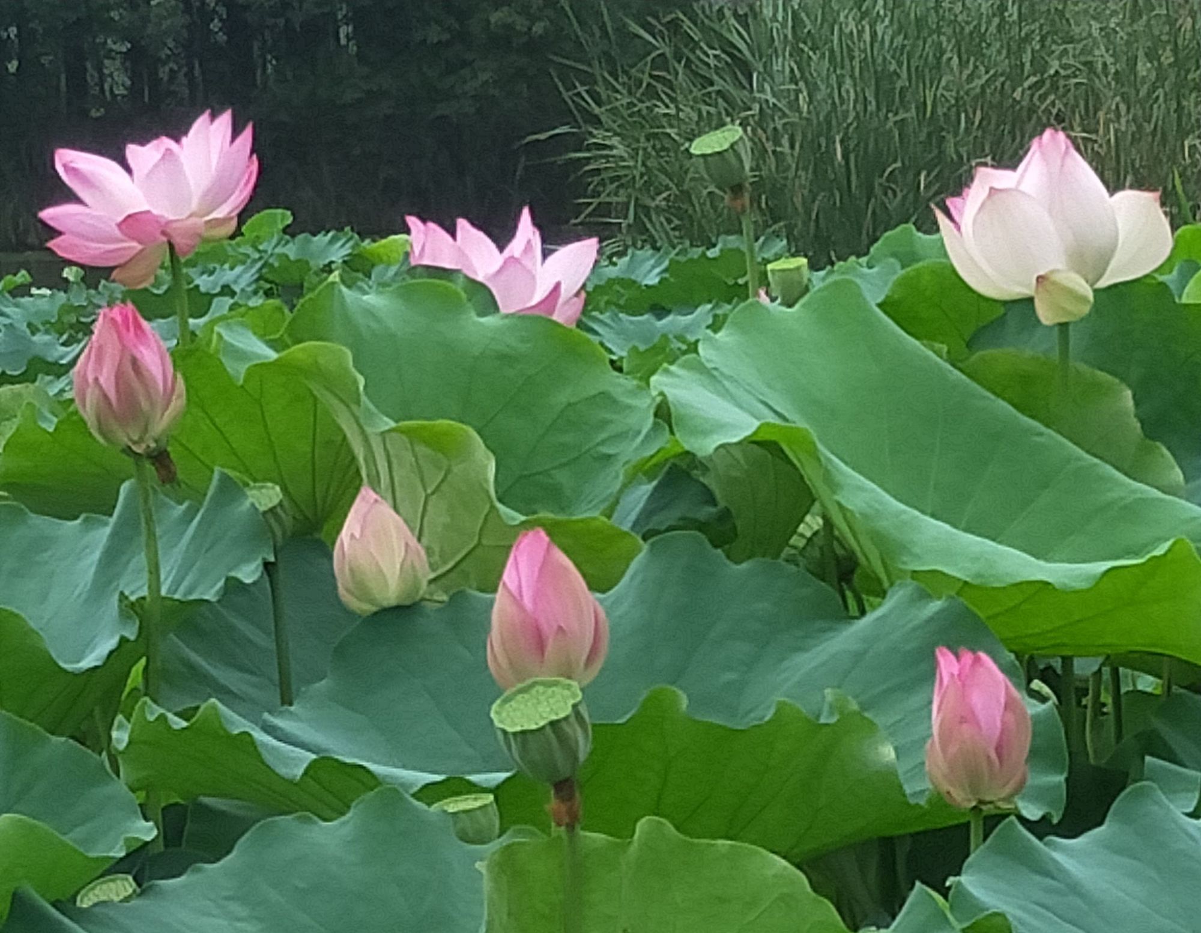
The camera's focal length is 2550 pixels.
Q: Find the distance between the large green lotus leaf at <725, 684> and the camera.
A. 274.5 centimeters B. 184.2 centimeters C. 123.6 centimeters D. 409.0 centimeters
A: B
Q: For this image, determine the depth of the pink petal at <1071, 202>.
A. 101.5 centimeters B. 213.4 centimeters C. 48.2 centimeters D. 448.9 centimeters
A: B
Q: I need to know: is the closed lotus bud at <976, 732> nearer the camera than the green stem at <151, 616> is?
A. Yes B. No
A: A
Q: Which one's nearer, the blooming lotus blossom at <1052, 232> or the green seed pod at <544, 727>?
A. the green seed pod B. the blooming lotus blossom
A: A
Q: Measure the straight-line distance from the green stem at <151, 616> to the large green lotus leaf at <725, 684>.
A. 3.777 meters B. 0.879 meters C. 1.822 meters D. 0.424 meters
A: D
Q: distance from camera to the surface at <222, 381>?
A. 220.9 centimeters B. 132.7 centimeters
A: A
